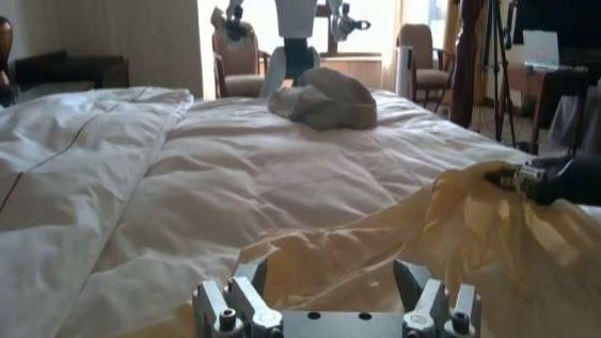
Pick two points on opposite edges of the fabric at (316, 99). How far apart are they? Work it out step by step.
Physical size ≈ 44.8 cm
Endpoints: (270, 99), (374, 99)
Size in the image = 374 - 270 = 104 px
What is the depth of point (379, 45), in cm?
495.7
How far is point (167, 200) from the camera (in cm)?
69.0
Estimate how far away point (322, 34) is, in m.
4.740
